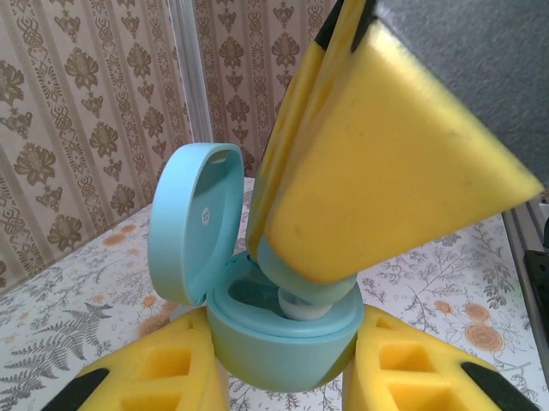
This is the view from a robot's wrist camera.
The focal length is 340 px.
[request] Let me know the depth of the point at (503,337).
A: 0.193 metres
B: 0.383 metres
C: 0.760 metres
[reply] B: 0.383 metres
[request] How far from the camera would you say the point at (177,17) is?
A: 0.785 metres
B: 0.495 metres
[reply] A: 0.785 metres
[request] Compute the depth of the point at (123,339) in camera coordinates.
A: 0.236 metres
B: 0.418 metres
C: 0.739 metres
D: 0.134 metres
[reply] B: 0.418 metres
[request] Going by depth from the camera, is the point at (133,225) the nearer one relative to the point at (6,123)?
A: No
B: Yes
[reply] A: No
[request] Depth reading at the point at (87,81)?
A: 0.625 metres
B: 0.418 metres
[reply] A: 0.625 metres
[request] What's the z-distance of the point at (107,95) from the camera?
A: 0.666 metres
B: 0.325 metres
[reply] A: 0.666 metres
